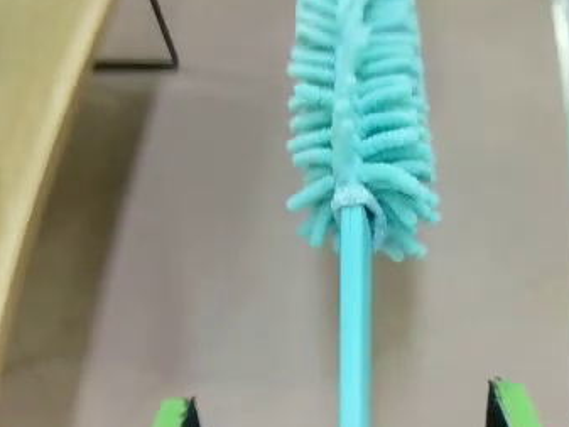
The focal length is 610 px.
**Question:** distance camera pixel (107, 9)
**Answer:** Approximately 44.9 centimetres.

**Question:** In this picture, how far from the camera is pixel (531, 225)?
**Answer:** 51.0 centimetres, roughly.

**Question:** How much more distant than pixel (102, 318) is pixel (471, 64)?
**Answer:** It's 7.7 centimetres deeper.

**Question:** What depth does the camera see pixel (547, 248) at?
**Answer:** Maybe 49.9 centimetres.

